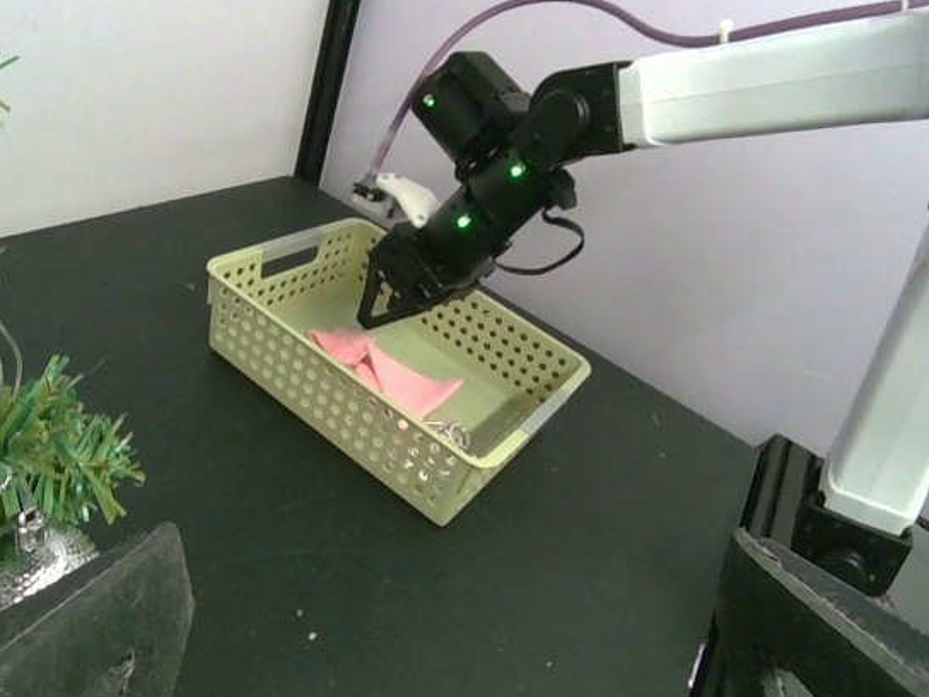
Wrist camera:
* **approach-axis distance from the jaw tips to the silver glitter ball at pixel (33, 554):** 9cm.
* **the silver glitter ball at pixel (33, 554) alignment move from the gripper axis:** Left by 14cm, down by 8cm.
